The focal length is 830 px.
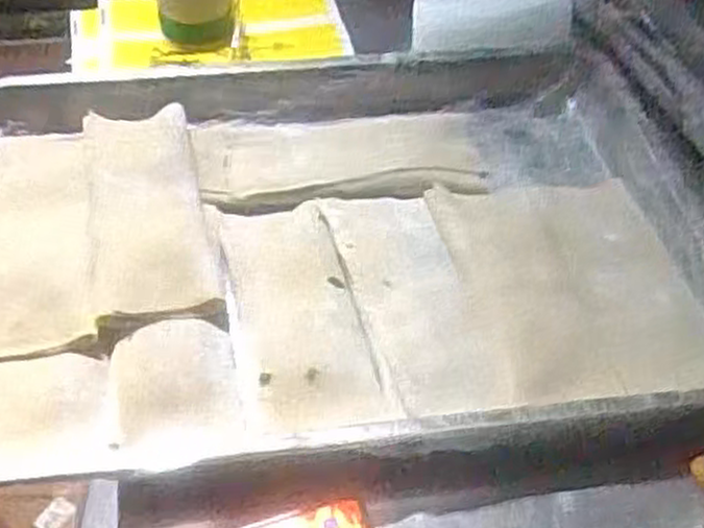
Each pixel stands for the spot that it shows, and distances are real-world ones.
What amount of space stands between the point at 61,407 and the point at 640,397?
390 mm

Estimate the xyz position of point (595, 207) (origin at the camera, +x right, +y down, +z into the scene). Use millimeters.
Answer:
(206, -48, 709)

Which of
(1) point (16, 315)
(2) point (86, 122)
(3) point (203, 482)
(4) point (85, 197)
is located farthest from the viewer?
(2) point (86, 122)

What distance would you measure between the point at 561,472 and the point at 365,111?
1.328 ft

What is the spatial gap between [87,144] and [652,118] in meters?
0.494

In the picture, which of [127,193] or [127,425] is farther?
[127,193]

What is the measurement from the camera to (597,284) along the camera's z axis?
64.6 cm

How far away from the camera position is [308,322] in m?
0.609

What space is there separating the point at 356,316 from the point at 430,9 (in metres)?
0.366

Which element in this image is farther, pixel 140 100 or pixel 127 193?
pixel 140 100

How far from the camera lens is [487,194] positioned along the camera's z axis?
0.729m

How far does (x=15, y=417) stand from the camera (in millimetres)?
561

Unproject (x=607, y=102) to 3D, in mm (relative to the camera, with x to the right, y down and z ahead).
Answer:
(232, -146, 758)

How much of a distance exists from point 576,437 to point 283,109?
1.361 feet

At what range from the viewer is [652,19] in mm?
786

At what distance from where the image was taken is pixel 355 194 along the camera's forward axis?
708 millimetres

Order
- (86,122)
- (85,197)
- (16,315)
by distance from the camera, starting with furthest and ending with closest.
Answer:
(86,122) → (85,197) → (16,315)

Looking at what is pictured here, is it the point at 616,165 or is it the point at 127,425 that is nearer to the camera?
the point at 127,425

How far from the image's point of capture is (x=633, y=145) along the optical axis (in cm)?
72.9

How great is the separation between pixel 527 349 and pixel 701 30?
0.357 meters

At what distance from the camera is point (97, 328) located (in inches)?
22.68

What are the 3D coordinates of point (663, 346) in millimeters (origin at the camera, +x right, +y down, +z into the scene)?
(224, 60, 602)

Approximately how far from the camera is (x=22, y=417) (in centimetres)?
56.0
